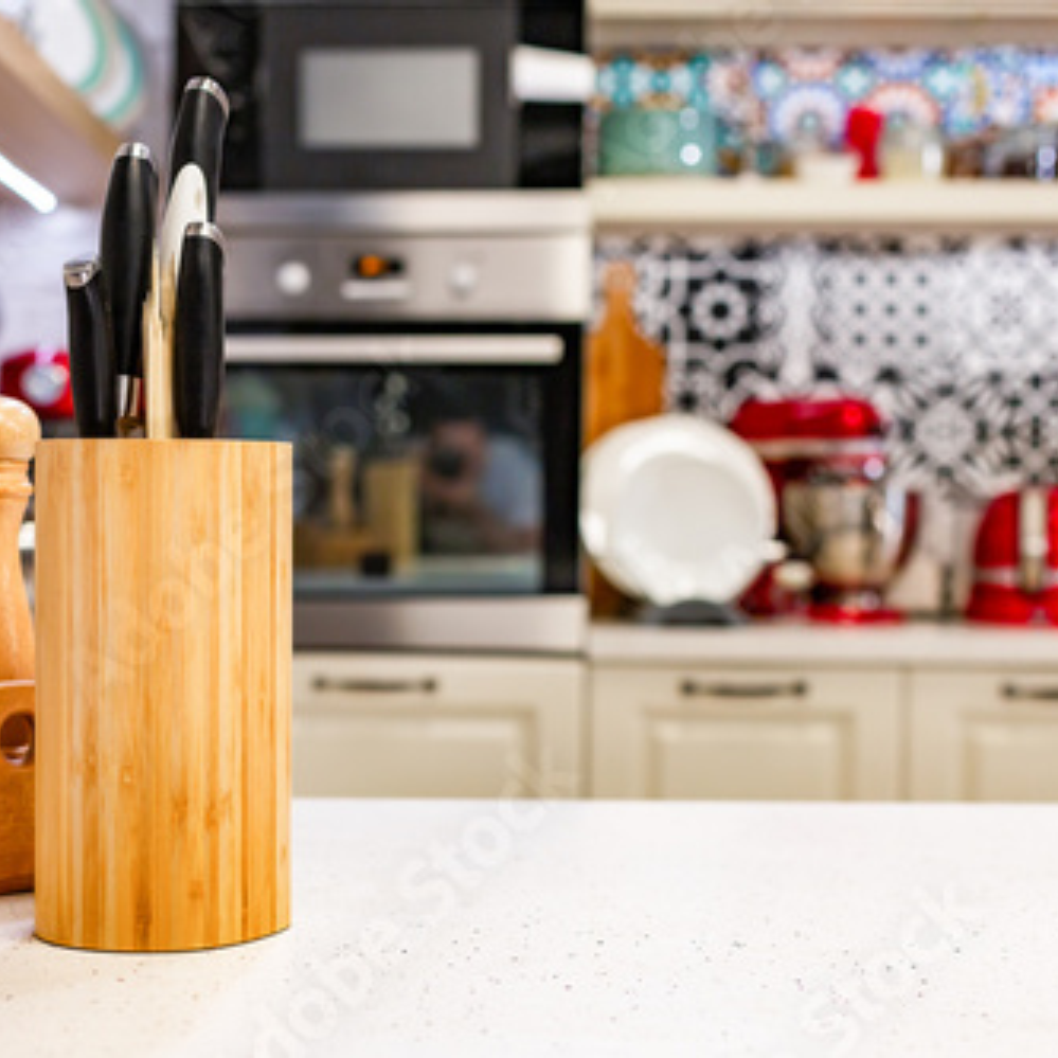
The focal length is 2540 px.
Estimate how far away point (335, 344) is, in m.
3.027
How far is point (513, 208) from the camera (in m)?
3.040
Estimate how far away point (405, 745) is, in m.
2.958
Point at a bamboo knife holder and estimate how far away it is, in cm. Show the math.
Pixel: (163, 691)
Endpoints: (157, 945), (163, 443)
Apparent size = √((163 − 157)² + (945 − 443)²) = 502 px
Real size ≈ 24.4 cm
Depth = focal length × real size / apparent size = 2540 × 24.4 / 502 = 123.5 cm
